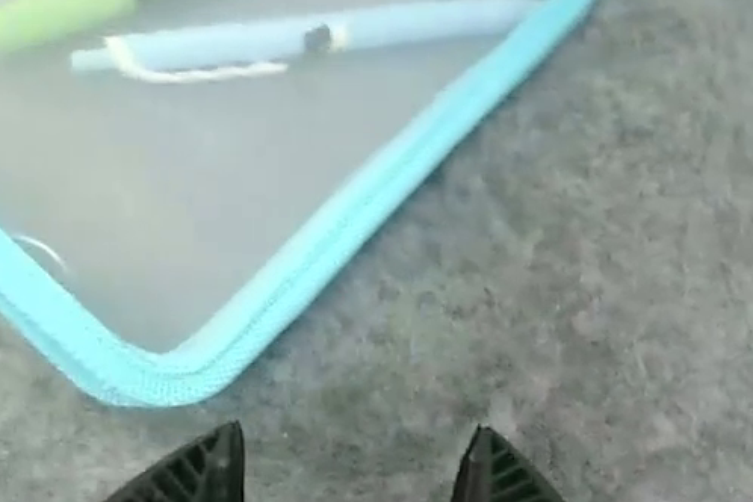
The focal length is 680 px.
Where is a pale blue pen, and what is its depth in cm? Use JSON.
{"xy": [291, 38], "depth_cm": 20.5}
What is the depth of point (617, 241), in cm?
21.4
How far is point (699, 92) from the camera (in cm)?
22.9
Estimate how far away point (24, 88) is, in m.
0.188
